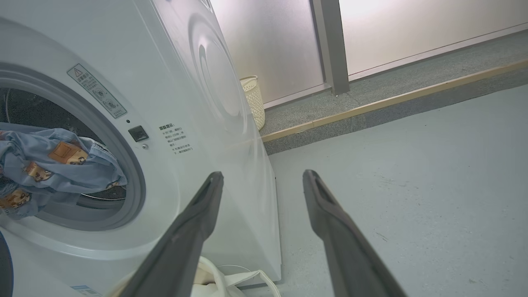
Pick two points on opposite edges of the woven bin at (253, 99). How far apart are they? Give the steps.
True size: about 26.5 cm
Edges: (248, 76), (260, 129)
Apparent size = sqrt((260 - 248)^2 + (129 - 76)^2) = 54 px
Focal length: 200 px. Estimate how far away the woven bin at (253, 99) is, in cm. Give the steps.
Distance = focal length * true size / apparent size = 200 * 26.5 / 54 = 98.1 cm
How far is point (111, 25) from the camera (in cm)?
21.8
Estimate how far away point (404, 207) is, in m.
0.574
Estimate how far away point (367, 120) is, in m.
0.946
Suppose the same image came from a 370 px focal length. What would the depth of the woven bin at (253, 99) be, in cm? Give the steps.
Distance = focal length * true size / apparent size = 370 * 26.5 / 54 = 181.6 cm
